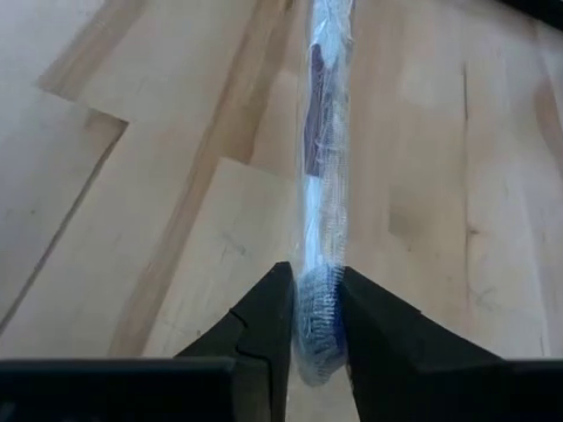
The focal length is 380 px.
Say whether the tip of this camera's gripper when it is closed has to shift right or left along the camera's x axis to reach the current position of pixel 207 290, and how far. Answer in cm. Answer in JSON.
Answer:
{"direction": "left", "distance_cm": 3.8}

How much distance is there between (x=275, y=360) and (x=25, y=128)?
14.9 centimetres

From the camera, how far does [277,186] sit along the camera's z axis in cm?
17.7

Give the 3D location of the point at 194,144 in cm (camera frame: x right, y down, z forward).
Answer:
(-4.0, -3.0, 17.5)

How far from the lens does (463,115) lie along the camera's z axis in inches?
9.81

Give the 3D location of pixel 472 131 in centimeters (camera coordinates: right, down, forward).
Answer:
(12.2, -5.1, 24.3)

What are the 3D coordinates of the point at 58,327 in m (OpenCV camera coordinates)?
(-0.074, 0.038, 0.123)

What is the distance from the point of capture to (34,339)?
0.393 feet

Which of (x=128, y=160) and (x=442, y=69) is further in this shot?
(x=442, y=69)

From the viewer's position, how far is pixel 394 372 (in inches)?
2.50

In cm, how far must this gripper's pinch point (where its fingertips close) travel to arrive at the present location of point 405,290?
7.8

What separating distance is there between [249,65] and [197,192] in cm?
8.9

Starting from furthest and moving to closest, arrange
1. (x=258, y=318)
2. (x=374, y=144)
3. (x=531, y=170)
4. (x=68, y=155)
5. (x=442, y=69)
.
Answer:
(x=442, y=69) → (x=531, y=170) → (x=374, y=144) → (x=68, y=155) → (x=258, y=318)

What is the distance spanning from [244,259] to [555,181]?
0.215m

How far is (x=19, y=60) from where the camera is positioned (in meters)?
0.169

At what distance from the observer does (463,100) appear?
0.844 ft

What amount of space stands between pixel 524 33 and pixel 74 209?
0.384 metres

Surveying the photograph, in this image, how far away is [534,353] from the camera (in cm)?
17.5

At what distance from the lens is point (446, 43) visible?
28.6cm

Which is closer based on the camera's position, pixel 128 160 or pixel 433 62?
pixel 128 160

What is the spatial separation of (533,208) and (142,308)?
0.726ft

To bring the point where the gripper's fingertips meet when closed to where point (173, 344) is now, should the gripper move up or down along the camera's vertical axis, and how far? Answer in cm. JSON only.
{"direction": "down", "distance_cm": 2.6}

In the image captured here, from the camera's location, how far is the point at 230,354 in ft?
0.196

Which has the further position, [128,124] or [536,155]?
[536,155]

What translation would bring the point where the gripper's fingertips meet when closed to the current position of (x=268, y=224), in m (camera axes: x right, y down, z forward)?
(-0.015, -0.014, 0.057)

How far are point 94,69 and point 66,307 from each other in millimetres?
113

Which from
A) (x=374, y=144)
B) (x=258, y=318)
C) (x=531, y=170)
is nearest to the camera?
(x=258, y=318)
